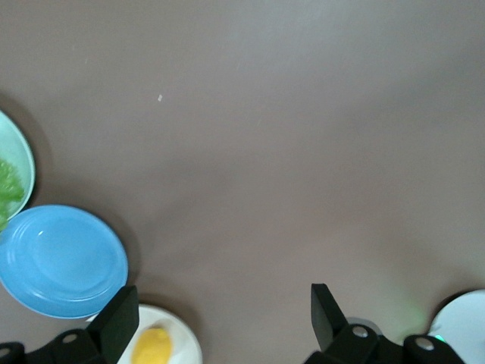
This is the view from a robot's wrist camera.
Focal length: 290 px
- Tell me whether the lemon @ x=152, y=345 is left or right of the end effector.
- Left
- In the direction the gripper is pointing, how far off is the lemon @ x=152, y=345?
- 294 millimeters
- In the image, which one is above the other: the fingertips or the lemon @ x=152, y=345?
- The fingertips
